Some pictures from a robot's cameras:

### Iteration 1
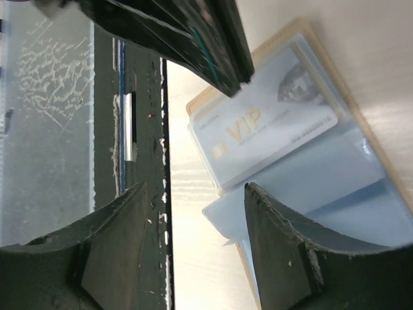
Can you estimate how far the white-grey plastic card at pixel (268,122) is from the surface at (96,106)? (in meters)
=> ~0.221 m
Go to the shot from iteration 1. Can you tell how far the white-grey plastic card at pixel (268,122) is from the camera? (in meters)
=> ~0.174 m
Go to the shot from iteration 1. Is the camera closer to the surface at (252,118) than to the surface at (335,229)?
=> nope

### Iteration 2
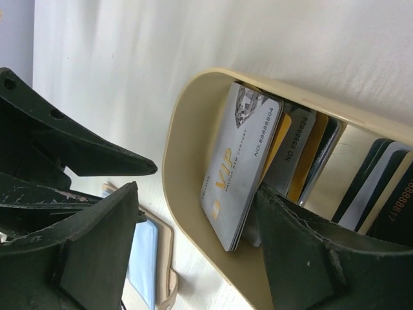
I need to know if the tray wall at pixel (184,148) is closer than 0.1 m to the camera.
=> nope
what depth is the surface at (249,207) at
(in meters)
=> ~0.149 m
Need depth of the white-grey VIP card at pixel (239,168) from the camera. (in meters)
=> ~0.154 m
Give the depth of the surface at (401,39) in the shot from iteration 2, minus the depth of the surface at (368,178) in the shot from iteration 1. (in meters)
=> -0.021 m
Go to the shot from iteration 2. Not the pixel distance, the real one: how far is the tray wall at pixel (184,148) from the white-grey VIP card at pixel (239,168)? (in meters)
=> ~0.048 m
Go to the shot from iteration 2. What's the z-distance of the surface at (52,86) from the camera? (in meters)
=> ~0.562 m
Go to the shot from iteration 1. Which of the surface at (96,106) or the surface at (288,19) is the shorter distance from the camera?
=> the surface at (288,19)
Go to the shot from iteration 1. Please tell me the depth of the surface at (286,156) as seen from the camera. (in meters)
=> ~0.166 m
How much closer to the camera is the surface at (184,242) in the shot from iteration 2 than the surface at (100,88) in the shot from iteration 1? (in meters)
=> 0.065 m
